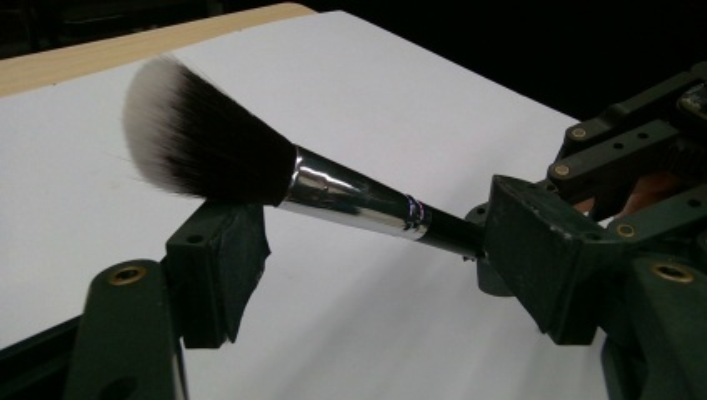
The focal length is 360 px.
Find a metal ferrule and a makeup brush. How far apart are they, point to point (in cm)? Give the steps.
Metal ferrule: at (334, 195), depth: about 9.2 cm
Makeup brush: at (209, 154), depth: about 9.2 cm
Difference across the image: about 3.3 cm
Depth difference = 9.2 - 9.2 = 0.0 cm
Total distance = sqrt(difference across the image^2 + depth difference^2) = sqrt(3.3^2 + 0.0^2) = 3.3 cm
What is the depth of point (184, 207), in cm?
24.4
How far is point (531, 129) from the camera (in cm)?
40.5
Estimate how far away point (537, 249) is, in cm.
8.2
